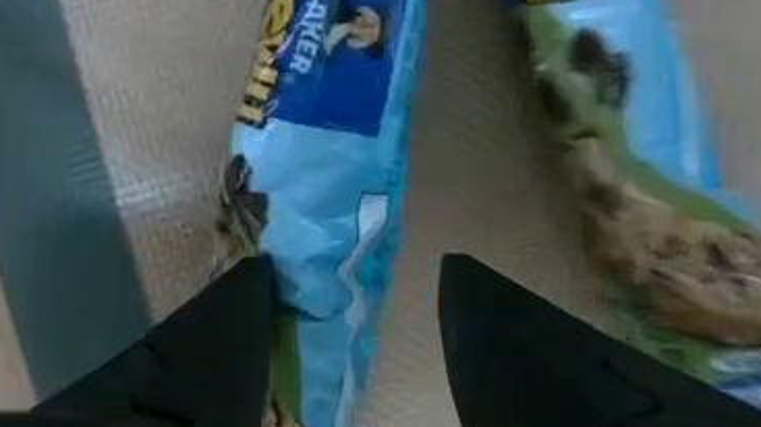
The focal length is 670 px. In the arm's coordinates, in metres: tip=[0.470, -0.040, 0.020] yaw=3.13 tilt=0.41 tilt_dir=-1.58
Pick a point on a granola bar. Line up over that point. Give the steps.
Granola bar: at (326, 208)
Going straight down, the gripper lands at: (361, 289)
Offset right in the picture ≈ -0.006 m
Offset up in the picture ≈ 0.013 m
Picture right, in the arm's axes = (cos(yaw), sin(yaw)) = (cos(3.13), sin(3.13)) = (-1.000, 0.012)
Picture up, in the arm's axes = (-sin(yaw), cos(yaw)) = (-0.012, -1.000)
Move = offset right × picture right + offset up × picture up = -0.006 × (-1.000, 0.012) + 0.013 × (-0.012, -1.000) = (0.006, -0.013) m
Goal = tip + move = (0.470, -0.040) + (0.006, -0.013) = (0.476, -0.053) m
Distance to move = √(0.006² + (-0.013)²) = 0.014 m
Lined up already (within 0.02 m)? 0.014 < 0.02, so yes
